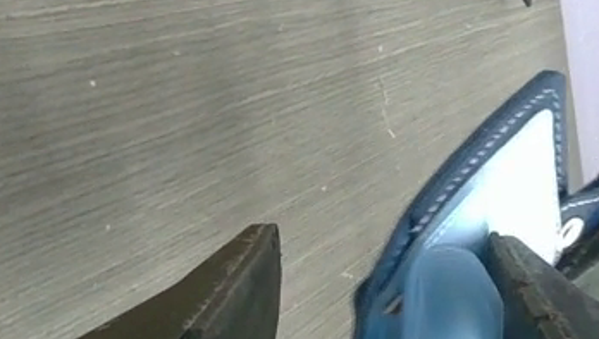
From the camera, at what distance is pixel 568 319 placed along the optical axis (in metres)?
0.090

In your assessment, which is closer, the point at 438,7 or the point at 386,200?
the point at 386,200

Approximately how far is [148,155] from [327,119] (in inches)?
4.92

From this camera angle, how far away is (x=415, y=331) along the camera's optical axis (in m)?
0.128

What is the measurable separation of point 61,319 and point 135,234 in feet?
0.137

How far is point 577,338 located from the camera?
0.276ft

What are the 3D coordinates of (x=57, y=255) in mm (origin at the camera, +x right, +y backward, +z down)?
(-82, -268, 29)

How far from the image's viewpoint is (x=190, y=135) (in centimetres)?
31.9

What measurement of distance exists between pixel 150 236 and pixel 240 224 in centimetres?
5.1

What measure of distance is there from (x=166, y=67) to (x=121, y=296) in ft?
0.303

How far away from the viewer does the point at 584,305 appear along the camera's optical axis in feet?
0.316

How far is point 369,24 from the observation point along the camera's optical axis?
1.426ft

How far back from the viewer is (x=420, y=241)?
134 mm

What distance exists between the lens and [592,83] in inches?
29.79

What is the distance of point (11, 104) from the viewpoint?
25.6 cm

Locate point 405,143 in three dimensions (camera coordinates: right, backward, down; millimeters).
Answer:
(68, -464, -16)

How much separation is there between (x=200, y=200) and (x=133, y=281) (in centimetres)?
4.7

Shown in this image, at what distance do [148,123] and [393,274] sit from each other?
0.188 meters

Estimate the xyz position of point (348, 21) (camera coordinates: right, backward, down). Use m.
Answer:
(0.029, -0.417, -0.084)
